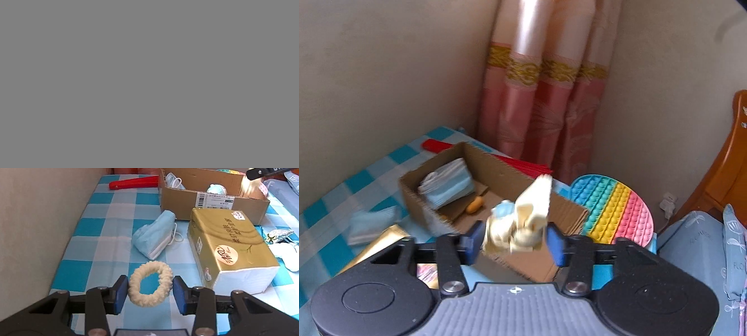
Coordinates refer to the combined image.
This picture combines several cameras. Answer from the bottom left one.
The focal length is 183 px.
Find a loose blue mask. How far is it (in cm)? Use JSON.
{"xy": [156, 236], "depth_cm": 27.6}
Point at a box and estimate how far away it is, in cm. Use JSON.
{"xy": [212, 194], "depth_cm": 30.8}
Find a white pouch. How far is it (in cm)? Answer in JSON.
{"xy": [290, 255], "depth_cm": 24.7}
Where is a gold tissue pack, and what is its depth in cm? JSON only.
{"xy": [229, 248], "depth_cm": 20.7}
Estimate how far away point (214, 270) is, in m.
0.196
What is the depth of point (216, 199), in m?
0.314
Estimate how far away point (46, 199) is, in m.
0.212
